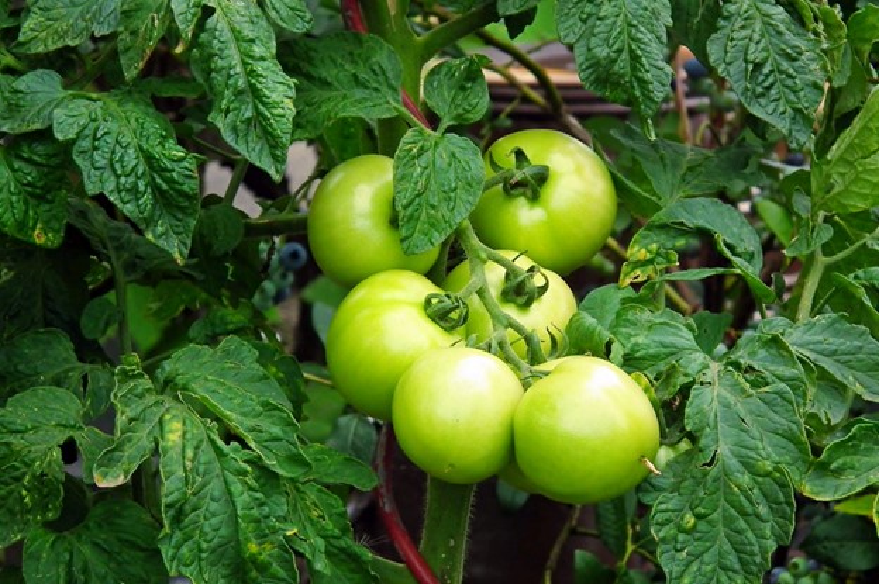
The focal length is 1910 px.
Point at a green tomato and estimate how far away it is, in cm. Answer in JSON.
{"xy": [585, 431], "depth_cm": 82.6}
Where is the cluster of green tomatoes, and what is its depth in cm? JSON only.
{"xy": [495, 329], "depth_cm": 87.8}
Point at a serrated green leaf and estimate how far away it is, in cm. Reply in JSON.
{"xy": [134, 165], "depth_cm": 85.6}
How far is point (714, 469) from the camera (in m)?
0.84
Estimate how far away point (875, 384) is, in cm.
87.4
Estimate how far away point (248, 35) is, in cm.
85.5
